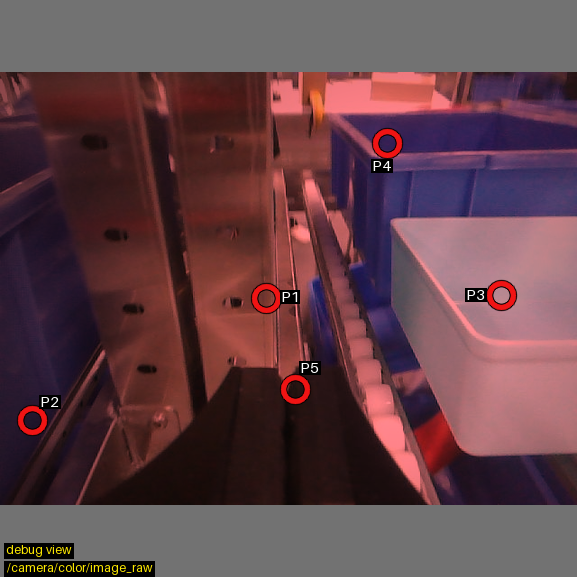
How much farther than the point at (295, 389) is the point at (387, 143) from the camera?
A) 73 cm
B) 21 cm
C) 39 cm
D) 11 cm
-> A
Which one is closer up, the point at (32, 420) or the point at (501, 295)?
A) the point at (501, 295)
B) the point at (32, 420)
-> B
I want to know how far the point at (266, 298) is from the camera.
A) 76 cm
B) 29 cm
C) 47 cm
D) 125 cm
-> B
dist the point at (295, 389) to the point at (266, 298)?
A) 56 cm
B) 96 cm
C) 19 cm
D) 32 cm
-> C
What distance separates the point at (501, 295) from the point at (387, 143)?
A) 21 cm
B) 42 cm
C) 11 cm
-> B
